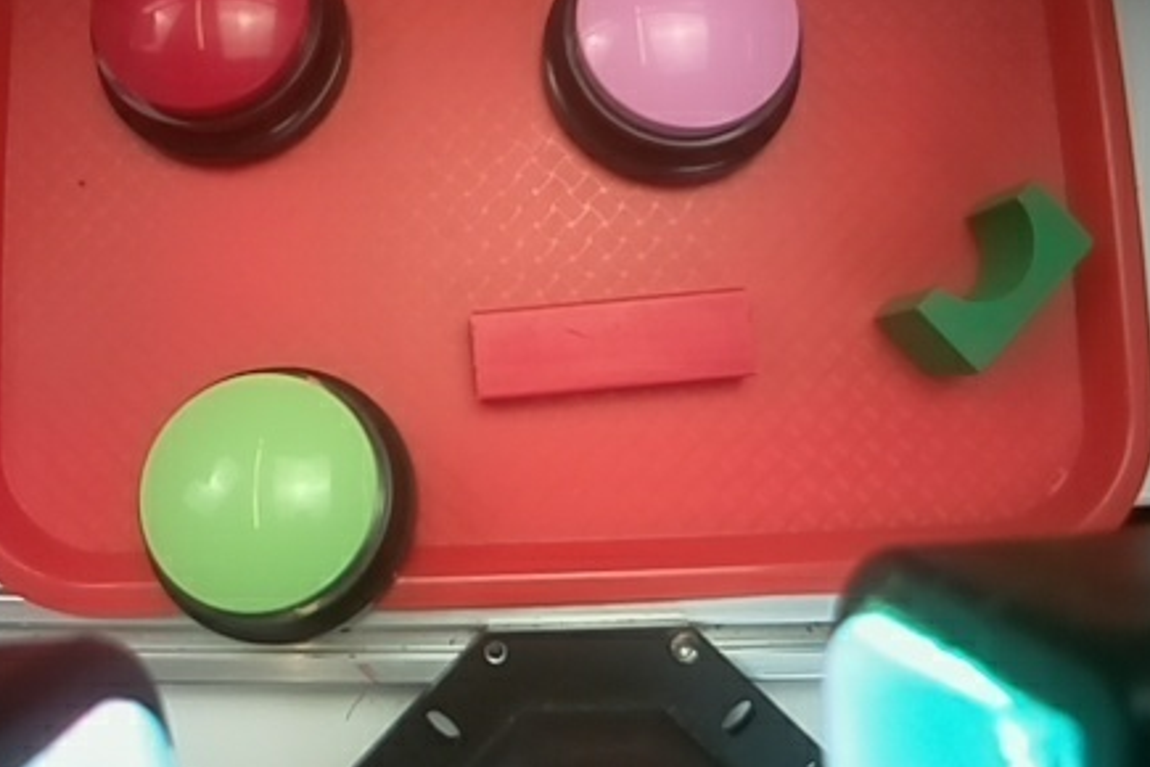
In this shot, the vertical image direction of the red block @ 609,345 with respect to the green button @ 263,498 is up.
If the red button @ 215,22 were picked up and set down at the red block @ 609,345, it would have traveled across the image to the right.
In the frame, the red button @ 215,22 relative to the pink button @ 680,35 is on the left.
